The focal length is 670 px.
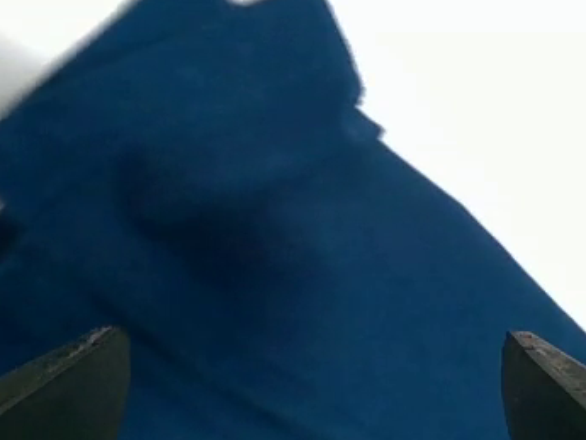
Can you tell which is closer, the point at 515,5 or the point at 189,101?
the point at 189,101

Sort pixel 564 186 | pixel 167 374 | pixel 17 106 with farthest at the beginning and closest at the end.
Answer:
1. pixel 564 186
2. pixel 167 374
3. pixel 17 106

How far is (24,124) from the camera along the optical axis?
20.1 centimetres

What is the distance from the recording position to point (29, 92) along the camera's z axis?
200 mm

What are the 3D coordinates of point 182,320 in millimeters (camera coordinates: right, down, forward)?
(-38, 35, 232)

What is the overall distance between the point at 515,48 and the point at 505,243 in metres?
0.07

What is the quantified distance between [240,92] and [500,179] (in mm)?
106

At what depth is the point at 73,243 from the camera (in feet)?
0.70

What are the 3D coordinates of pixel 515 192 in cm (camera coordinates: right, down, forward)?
(8.7, -1.1, 25.7)

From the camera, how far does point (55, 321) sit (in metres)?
0.22

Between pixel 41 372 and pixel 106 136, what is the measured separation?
105mm

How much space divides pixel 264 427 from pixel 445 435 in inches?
3.22

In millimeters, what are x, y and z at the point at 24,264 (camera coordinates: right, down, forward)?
(-83, 14, 212)

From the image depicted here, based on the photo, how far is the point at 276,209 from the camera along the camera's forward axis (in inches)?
8.89

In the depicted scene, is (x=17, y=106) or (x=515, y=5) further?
(x=515, y=5)

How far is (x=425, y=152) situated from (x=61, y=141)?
12.2 centimetres

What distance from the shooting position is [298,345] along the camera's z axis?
0.25 m

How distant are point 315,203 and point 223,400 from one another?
8.1 centimetres

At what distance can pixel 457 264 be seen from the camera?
0.26m

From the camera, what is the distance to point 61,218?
211 mm

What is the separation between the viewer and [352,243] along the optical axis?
0.786 ft

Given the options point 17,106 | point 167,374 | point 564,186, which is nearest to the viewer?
point 17,106

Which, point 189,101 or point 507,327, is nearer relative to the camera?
point 189,101
